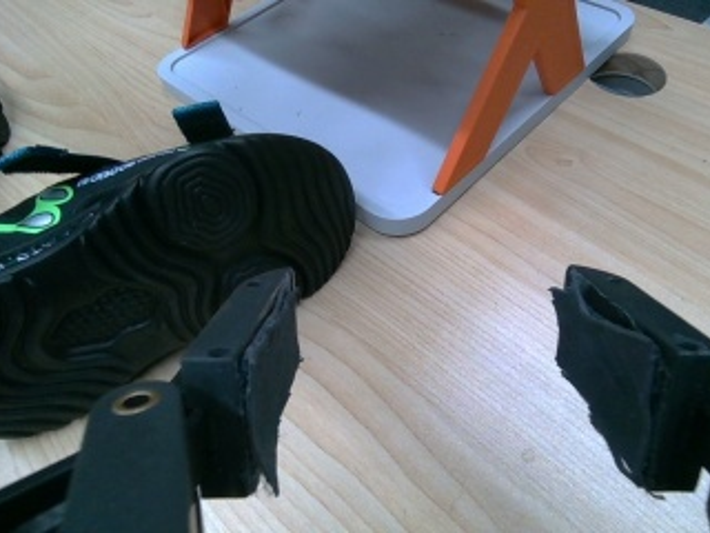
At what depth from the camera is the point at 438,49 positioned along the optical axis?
1.075ft

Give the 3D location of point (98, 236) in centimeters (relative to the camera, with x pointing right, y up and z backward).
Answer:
(-8.7, 1.0, -17.0)

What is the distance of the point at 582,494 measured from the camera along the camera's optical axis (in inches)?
6.80

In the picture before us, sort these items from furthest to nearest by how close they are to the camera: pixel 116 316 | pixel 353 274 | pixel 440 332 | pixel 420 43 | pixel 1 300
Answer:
1. pixel 420 43
2. pixel 353 274
3. pixel 440 332
4. pixel 116 316
5. pixel 1 300

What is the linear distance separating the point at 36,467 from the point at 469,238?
0.216 meters

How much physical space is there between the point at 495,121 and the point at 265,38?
0.671 ft

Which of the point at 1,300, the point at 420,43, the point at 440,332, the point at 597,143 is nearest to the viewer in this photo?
the point at 1,300

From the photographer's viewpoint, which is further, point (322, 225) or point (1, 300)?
point (322, 225)

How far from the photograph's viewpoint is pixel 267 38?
1.180 feet

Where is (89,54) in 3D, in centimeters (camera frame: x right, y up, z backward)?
(-20.8, 16.7, -39.4)

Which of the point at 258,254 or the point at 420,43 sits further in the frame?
the point at 420,43

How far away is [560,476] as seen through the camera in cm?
17.7

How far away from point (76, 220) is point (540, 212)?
210 mm

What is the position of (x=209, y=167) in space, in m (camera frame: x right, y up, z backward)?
(-0.051, 0.035, -0.176)

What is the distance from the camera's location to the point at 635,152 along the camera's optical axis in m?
0.266

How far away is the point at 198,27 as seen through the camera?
0.355m

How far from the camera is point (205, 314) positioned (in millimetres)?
205

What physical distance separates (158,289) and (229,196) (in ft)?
0.149

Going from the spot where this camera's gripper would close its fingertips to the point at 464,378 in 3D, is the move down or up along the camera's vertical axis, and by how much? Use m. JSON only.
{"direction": "down", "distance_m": 0.042}

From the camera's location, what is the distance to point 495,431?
7.46 inches

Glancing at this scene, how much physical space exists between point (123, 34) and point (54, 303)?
1.042 ft

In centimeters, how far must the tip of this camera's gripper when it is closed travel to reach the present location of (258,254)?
10.8

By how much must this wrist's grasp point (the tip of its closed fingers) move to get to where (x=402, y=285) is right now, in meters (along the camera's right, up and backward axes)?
(0.007, -0.003, -0.123)

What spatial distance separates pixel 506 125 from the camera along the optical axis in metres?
0.274

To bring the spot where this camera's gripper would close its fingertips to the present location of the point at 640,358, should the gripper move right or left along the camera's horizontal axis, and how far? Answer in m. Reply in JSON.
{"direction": "right", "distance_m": 0.028}

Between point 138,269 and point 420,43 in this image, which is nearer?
point 138,269

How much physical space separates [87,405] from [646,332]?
0.213 metres
